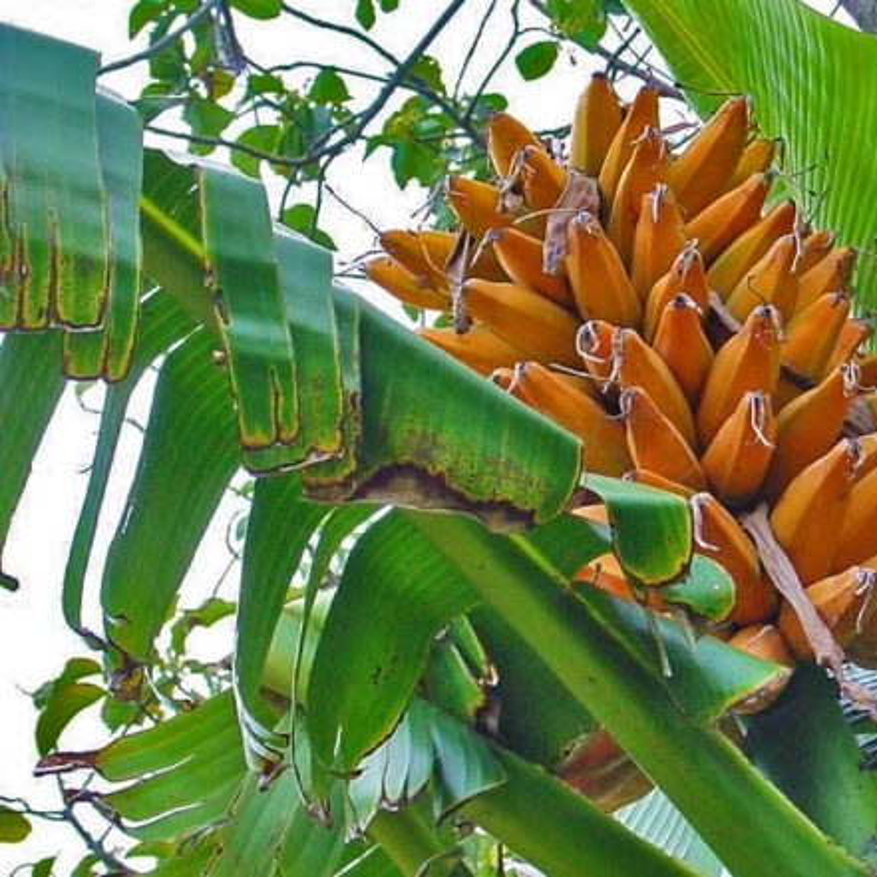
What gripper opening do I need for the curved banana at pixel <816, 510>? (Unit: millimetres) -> ~49mm.
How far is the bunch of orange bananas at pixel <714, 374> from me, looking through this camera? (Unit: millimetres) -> ~1930mm.
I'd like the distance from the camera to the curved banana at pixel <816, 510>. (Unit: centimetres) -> ~184.8cm.
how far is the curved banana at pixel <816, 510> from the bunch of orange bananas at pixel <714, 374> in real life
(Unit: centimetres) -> ~15.6cm.
